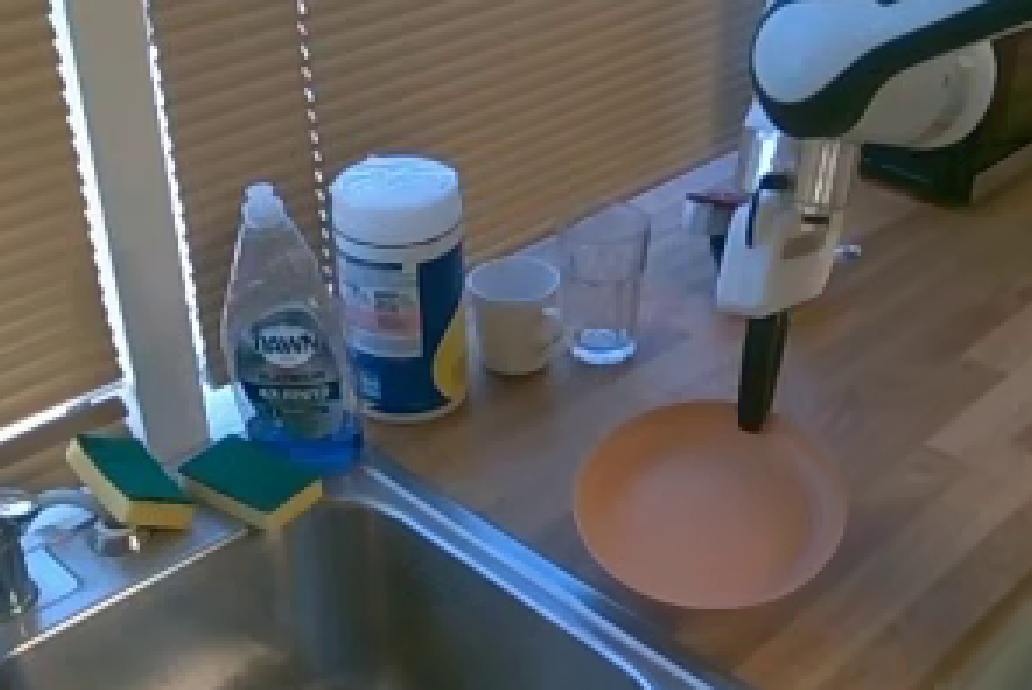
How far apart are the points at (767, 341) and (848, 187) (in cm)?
12.6
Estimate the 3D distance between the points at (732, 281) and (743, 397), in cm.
13.2
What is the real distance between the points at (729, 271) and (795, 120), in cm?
12.6
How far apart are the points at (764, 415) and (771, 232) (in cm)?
16.8
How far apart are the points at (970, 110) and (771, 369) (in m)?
0.24
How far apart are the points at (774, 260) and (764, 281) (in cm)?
1.9
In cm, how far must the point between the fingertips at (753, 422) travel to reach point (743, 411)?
1.4
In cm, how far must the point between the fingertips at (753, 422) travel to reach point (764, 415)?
1.6
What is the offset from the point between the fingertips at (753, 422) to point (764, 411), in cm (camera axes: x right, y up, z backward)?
0.5, 0.9, 1.5
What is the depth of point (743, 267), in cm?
95.7
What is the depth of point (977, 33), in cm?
79.7
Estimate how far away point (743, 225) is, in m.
0.96
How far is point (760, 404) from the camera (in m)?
1.05
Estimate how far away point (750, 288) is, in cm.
95.6
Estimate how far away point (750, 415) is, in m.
1.06
